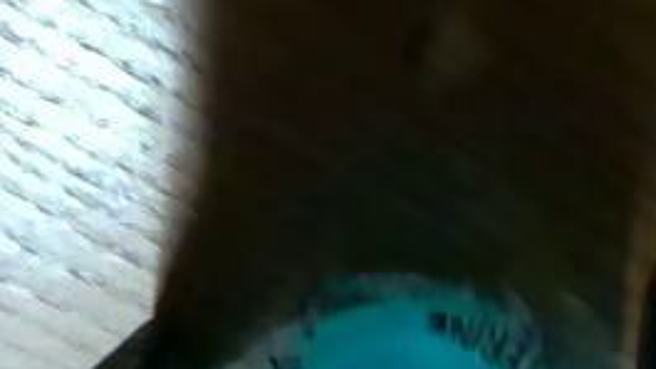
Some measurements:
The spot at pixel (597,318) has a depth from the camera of 9.5 cm.
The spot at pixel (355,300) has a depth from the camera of 9.0 cm.
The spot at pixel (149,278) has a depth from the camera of 9.4 cm.
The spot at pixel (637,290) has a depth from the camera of 9.2 cm.
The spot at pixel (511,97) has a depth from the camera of 7.9 cm.
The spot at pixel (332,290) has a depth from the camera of 9.2 cm.
